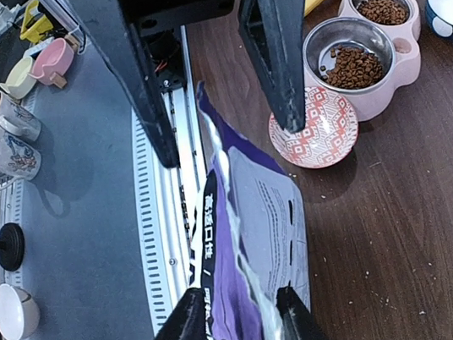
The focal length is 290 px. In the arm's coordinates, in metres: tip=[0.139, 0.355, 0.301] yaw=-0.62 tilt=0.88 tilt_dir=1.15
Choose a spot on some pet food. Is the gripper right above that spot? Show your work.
Pet food: at (353, 72)
Going straight down, the gripper lands at: (291, 278)
Offset right in the image: about 0.121 m
Offset up in the image: about 0.276 m
Image right, in the arm's axes = (cos(yaw), sin(yaw)) = (cos(-0.62), sin(-0.62)) = (0.814, -0.581)
Image up, in the arm's axes = (-sin(yaw), cos(yaw)) = (0.581, 0.814)
Move = offset right * image right + offset up * image up = 0.121 * (0.814, -0.581) + 0.276 * (0.581, 0.814) = (0.259, 0.154) m
Target = tip + move = (0.139, 0.355) + (0.259, 0.154) = (0.398, 0.509) m
Distance to move = sqrt(0.259^2 + 0.154^2) = 0.301 m
Lined up (within 0.02 m)? 0.301 >= 0.02, so no
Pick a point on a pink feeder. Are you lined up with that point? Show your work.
Pink feeder: at (387, 89)
Going straight down, the gripper lands at: (291, 278)
Offset right in the image: about 0.165 m
Offset up in the image: about 0.240 m
Image right, in the arm's axes = (cos(yaw), sin(yaw)) = (cos(-0.62), sin(-0.62)) = (0.814, -0.581)
Image up, in the arm's axes = (-sin(yaw), cos(yaw)) = (0.581, 0.814)
Move = offset right * image right + offset up * image up = 0.165 * (0.814, -0.581) + 0.240 * (0.581, 0.814) = (0.274, 0.099) m
Target = tip + move = (0.139, 0.355) + (0.274, 0.099) = (0.413, 0.454) m
Distance to move = sqrt(0.274^2 + 0.099^2) = 0.291 m
Lined up (within 0.02 m)? 0.291 >= 0.02, so no
